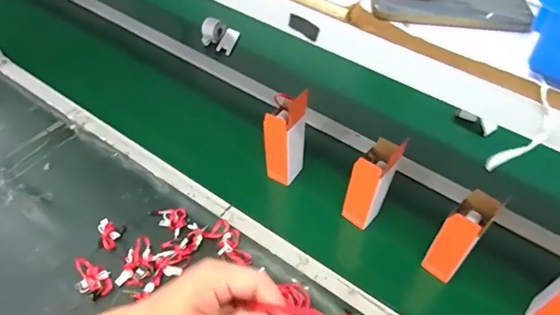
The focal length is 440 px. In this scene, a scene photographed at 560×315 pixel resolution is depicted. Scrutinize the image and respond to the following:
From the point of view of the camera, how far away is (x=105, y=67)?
1.45 m

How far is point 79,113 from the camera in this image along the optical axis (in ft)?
3.74

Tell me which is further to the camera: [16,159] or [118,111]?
[118,111]

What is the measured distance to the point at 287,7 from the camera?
48.7cm

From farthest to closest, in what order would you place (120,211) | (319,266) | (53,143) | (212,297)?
(53,143) → (120,211) → (319,266) → (212,297)

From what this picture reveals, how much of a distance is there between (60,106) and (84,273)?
528mm

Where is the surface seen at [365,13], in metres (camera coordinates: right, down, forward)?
(0.088, -0.146, 0.444)

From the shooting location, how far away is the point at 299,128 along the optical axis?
0.93 meters

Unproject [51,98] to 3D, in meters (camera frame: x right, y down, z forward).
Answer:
(-0.595, -0.153, 1.155)

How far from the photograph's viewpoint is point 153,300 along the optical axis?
36.2cm

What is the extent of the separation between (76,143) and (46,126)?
16.2 cm

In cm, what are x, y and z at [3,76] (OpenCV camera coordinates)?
(-73.6, -21.4, 118.3)

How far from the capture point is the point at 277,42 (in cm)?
120.8

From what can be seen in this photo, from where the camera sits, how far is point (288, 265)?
86.1 centimetres

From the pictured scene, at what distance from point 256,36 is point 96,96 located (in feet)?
1.92

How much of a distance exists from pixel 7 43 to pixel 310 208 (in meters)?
1.08

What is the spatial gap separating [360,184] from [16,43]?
3.972 ft

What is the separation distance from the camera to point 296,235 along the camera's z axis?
114.9 centimetres

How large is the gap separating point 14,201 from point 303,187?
2.172 feet

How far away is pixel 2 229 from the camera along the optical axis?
0.91m

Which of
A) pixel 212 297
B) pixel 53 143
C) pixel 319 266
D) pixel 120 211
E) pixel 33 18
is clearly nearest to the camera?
pixel 212 297

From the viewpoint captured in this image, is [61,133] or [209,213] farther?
[61,133]

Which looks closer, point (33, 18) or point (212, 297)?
point (212, 297)
